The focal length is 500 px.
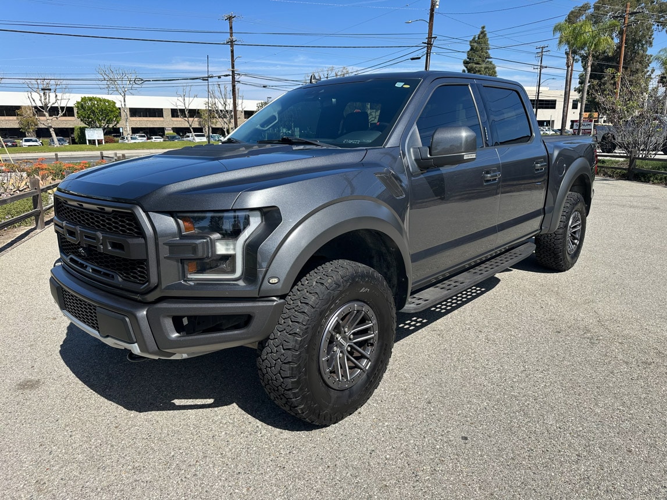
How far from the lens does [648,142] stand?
15.5 meters

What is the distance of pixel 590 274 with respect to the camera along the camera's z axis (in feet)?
18.7

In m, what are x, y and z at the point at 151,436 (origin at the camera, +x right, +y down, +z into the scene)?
(-1.00, 1.03, 2.74)

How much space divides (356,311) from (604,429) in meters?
1.52

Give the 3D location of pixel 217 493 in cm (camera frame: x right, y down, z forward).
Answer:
(-54, 113, 230)

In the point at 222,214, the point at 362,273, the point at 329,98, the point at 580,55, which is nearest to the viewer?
the point at 222,214

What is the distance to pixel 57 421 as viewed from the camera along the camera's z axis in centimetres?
290

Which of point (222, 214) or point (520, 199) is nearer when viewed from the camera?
point (222, 214)

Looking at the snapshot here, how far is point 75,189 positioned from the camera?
8.93 ft

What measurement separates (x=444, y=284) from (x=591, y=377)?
3.79 ft

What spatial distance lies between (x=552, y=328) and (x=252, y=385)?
2550 millimetres

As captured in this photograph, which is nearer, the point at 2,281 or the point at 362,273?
the point at 362,273

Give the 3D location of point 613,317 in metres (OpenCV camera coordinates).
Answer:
(2.48, 0.60, 4.41)

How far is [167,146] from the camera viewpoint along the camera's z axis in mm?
46375

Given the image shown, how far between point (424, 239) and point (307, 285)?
3.77ft

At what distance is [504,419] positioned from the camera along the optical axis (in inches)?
112

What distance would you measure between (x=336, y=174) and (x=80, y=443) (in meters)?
2.01

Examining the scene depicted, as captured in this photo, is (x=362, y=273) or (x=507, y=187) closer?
(x=362, y=273)

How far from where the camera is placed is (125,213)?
236 centimetres

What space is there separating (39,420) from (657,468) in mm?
3334

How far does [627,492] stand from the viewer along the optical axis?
89.9 inches

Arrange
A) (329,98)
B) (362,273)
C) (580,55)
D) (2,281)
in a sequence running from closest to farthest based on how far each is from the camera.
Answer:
(362,273)
(329,98)
(2,281)
(580,55)

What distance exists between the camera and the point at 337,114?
3598 mm
